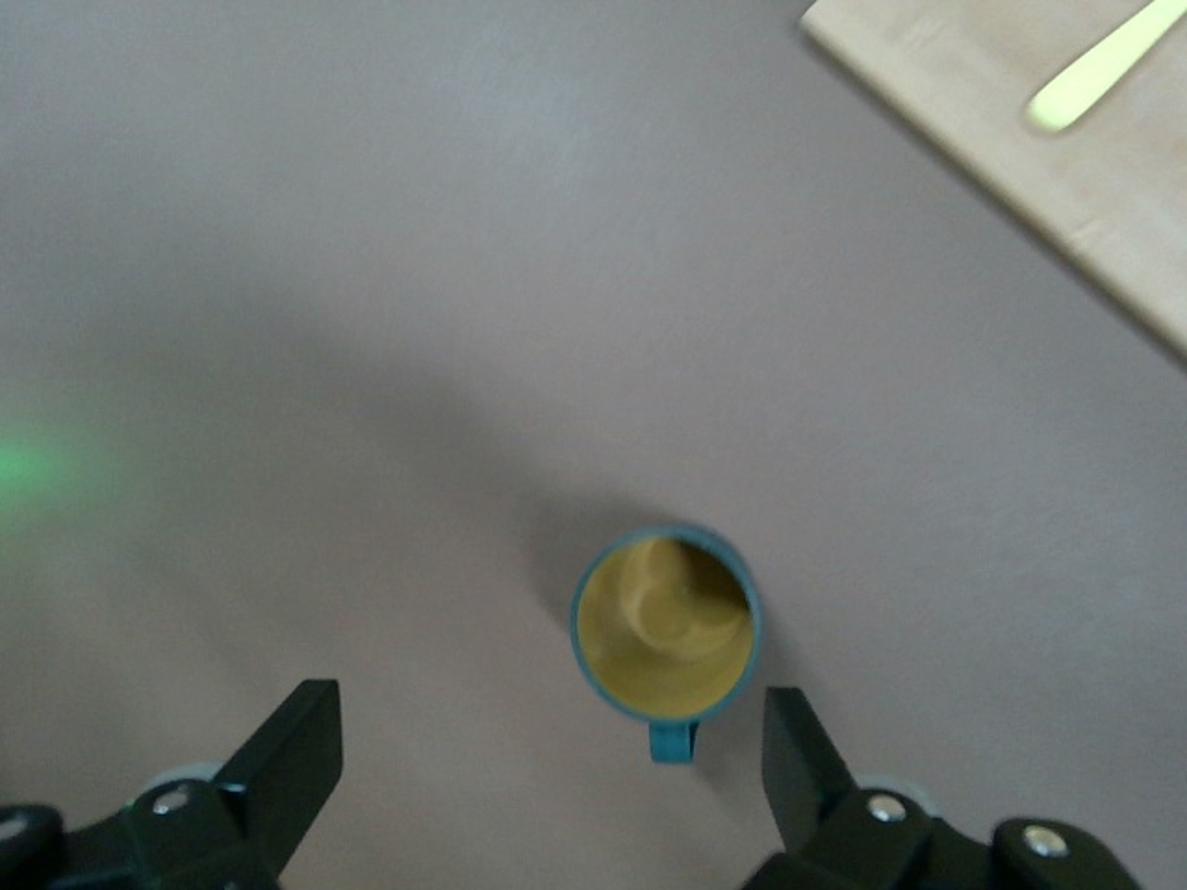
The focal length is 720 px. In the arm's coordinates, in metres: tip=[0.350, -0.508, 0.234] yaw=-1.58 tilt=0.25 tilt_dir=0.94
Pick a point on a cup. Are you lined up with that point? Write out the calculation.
Cup: pixel (664, 622)
Going straight down, the gripper lands at: (669, 586)
Error right in the picture ~ -0.002 m
Error up in the picture ~ -0.018 m
Picture right, in the arm's axes = (cos(yaw), sin(yaw)) = (cos(-1.58), sin(-1.58)) = (-0.009, -1.000)
Picture up, in the arm's axes = (-sin(yaw), cos(yaw)) = (1.000, -0.009)
Move = error right * picture right + error up * picture up = -0.002 * (-0.009, -1.000) + (-0.018) * (1.000, -0.009) = (-0.018, 0.002) m
Target = tip + move = (0.350, -0.508) + (-0.018, 0.002) = (0.332, -0.506) m
Distance to move = sqrt((-0.018)**2 + 0.002**2) = 0.018 m
Lined up (within 0.02 m)? 0.018 < 0.02, so yes
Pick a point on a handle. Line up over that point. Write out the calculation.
Handle: pixel (674, 740)
Going straight down, the gripper lands at: (669, 586)
Error right in the picture ~ 0.010 m
Error up in the picture ~ -0.057 m
Picture right, in the arm's axes = (cos(yaw), sin(yaw)) = (cos(-1.58), sin(-1.58)) = (-0.009, -1.000)
Picture up, in the arm's axes = (-sin(yaw), cos(yaw)) = (1.000, -0.009)
Move = error right * picture right + error up * picture up = 0.010 * (-0.009, -1.000) + (-0.057) * (1.000, -0.009) = (-0.057, -0.009) m
Target = tip + move = (0.350, -0.508) + (-0.057, -0.009) = (0.293, -0.517) m
Distance to move = sqrt((-0.057)**2 + (-0.009)**2) = 0.058 m
Lined up before the move (within 0.02 m)? 0.058 >= 0.02, so no
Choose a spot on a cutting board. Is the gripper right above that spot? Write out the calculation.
Cutting board: pixel (957, 65)
Going straight down, the gripper lands at: (669, 586)
Error right in the picture ~ 0.156 m
Error up in the picture ~ 0.268 m
Picture right, in the arm's axes = (cos(yaw), sin(yaw)) = (cos(-1.58), sin(-1.58)) = (-0.009, -1.000)
Picture up, in the arm's axes = (-sin(yaw), cos(yaw)) = (1.000, -0.009)
Move = error right * picture right + error up * picture up = 0.156 * (-0.009, -1.000) + 0.268 * (1.000, -0.009) = (0.267, -0.158) m
Target = tip + move = (0.350, -0.508) + (0.267, -0.158) = (0.617, -0.666) m
Distance to move = sqrt(0.267**2 + (-0.158)**2) = 0.310 m
Lined up (within 0.02 m)? 0.310 >= 0.02, so no
